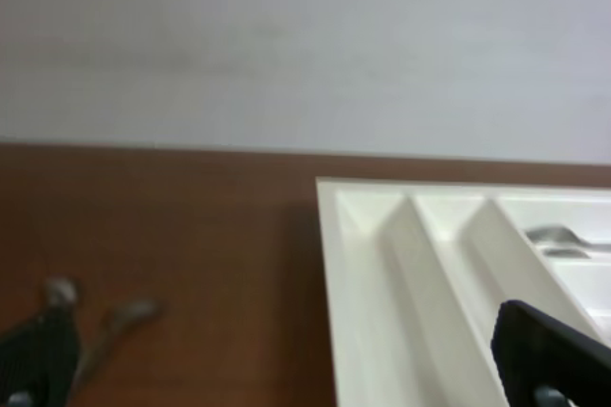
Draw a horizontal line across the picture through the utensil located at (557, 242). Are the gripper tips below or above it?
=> below
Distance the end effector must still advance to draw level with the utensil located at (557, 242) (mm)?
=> 291
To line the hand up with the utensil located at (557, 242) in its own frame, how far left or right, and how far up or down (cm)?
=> right 26.8, down 18.4
